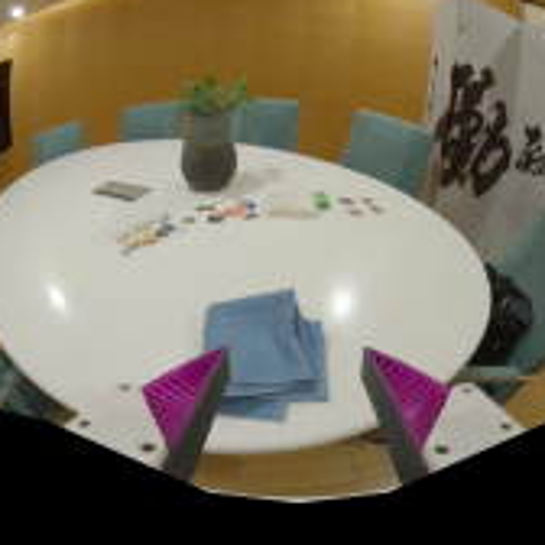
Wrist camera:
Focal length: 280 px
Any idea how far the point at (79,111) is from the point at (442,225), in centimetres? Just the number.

397.8

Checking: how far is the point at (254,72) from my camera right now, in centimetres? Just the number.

243.8

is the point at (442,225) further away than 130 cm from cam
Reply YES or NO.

NO.

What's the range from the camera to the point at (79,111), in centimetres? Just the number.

251.3

